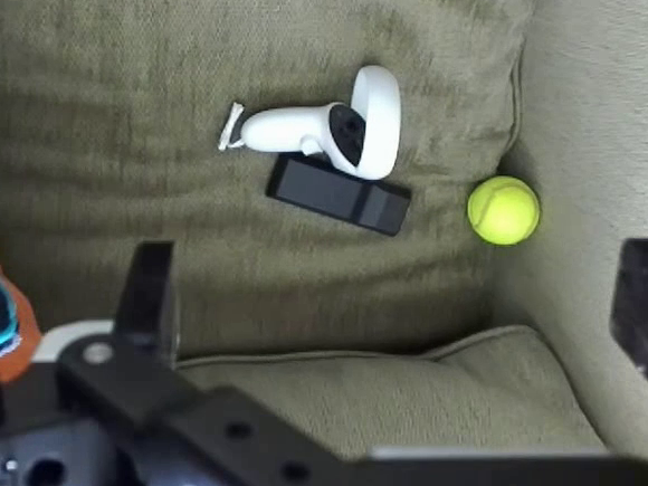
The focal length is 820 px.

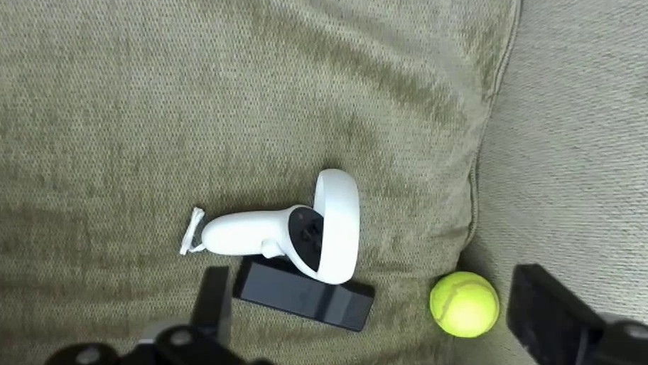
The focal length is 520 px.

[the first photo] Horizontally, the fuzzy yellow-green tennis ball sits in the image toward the right.
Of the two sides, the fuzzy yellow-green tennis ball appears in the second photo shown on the right.
